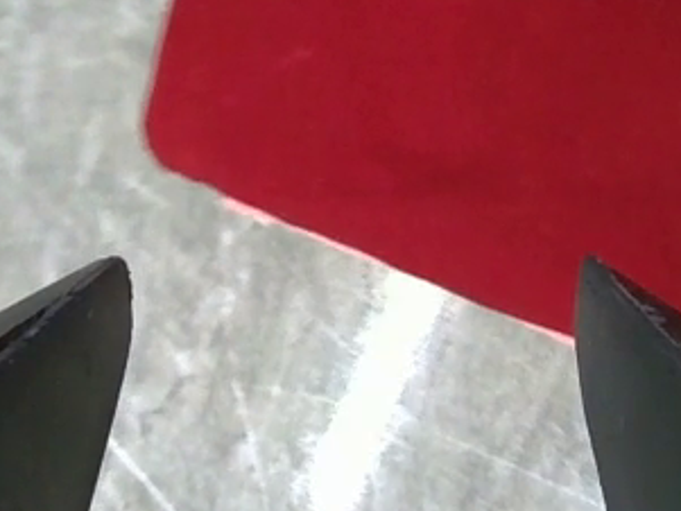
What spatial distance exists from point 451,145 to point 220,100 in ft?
0.34

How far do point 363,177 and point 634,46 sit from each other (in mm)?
117

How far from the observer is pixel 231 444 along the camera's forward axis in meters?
0.45

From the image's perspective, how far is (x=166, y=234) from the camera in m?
0.43

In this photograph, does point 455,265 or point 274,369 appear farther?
point 274,369

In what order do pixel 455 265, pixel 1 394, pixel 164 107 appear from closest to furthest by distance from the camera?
pixel 1 394 → pixel 455 265 → pixel 164 107

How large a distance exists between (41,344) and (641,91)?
0.820ft

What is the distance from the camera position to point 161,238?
0.43 meters

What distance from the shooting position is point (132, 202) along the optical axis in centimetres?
43.4

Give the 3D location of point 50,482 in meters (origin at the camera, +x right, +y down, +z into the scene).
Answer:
(-0.038, 0.029, 0.120)

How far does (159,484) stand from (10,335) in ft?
1.25

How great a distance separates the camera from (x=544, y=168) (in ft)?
1.08

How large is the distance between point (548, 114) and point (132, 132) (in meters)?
0.20

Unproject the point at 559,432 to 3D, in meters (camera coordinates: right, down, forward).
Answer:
(0.095, 0.076, 0.386)

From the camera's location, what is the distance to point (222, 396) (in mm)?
445

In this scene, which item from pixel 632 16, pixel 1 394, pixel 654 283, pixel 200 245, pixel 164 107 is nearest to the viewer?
pixel 1 394

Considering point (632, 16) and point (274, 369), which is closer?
point (632, 16)

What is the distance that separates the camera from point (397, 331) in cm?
40.1

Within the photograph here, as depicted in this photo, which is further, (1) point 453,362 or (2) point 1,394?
(1) point 453,362

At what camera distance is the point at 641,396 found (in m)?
0.11

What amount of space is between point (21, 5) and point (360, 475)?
10.95 inches

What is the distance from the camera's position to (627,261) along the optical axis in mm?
327

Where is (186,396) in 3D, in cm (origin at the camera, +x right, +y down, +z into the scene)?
(-7.6, 6.9, 45.3)
